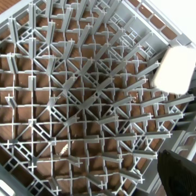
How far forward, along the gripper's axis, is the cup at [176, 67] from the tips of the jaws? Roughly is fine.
Roughly 29 cm ahead of the tips.
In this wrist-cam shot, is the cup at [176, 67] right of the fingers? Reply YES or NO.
YES
